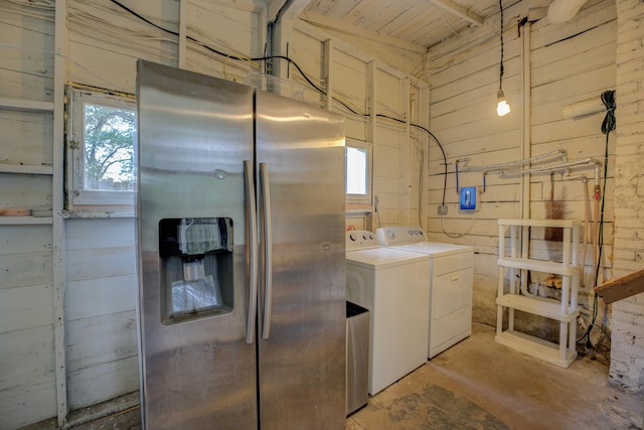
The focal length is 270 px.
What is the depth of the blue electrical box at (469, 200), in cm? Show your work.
Edge pixels: (468, 186), (468, 211)
True span ≈ 26.4 cm
Span in the image = 211 - 186 = 25 px
Depth = focal length * true span / span in the image = 270 * 26.4 / 25 = 285.1 cm
